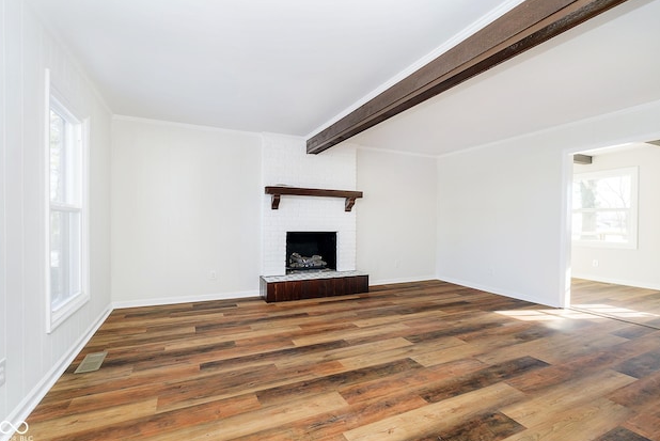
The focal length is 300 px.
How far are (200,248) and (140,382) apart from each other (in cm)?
236

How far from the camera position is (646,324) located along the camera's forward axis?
11.7 feet

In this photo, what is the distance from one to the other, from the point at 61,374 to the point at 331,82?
3242 mm

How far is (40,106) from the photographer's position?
195 cm

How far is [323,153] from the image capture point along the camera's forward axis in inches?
196

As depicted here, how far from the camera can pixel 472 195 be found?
551 centimetres

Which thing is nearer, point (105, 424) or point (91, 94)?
point (105, 424)

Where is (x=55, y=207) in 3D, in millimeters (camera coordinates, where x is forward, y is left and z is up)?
(2238, 2054, 95)

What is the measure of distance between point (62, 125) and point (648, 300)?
25.1 ft

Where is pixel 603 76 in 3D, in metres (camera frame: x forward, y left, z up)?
(2.77, -2.46, 1.29)

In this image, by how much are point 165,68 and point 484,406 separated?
357cm

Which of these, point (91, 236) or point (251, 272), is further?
point (251, 272)

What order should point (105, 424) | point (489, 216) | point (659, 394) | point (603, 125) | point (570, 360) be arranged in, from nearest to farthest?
point (105, 424), point (659, 394), point (570, 360), point (603, 125), point (489, 216)

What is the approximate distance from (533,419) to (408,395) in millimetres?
717

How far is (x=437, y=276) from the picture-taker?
6.14m

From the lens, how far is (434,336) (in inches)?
121

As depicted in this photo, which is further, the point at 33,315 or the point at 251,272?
the point at 251,272

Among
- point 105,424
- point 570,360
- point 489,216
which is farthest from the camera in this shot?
point 489,216

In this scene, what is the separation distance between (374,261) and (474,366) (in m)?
3.14

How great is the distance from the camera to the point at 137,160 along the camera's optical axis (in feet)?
13.1

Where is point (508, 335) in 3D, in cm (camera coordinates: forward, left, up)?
(314, -183, -118)

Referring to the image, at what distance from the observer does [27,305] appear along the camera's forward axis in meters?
1.78

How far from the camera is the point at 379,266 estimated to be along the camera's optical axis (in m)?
5.58
